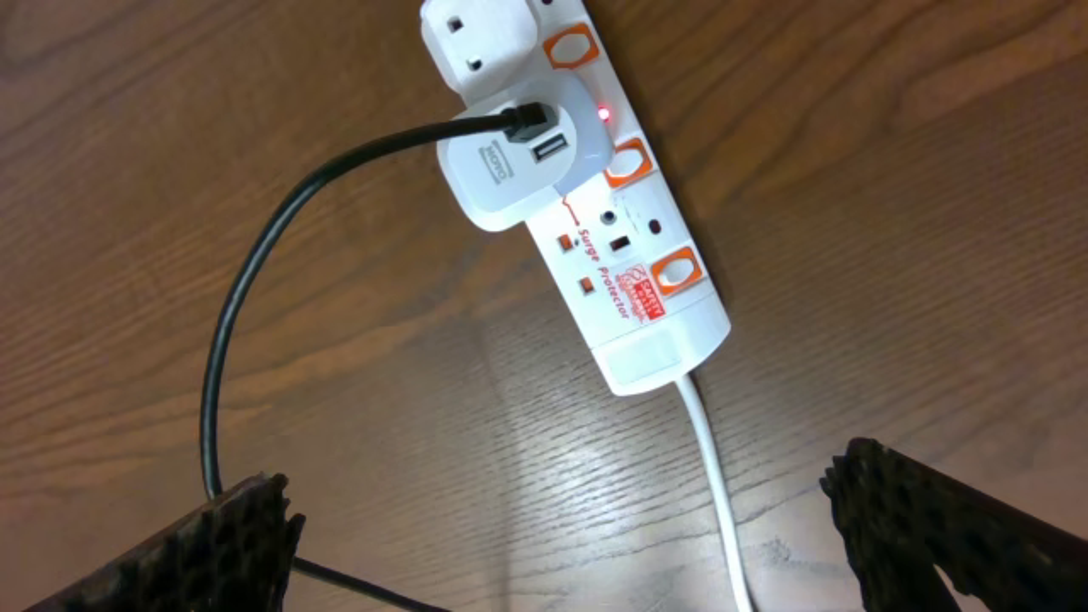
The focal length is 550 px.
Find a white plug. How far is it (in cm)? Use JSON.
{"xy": [512, 177], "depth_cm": 22.0}
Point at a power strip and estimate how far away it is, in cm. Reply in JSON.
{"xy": [609, 232], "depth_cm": 25.0}
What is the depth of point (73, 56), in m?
0.301
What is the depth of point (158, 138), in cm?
30.5
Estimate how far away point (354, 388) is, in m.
0.323
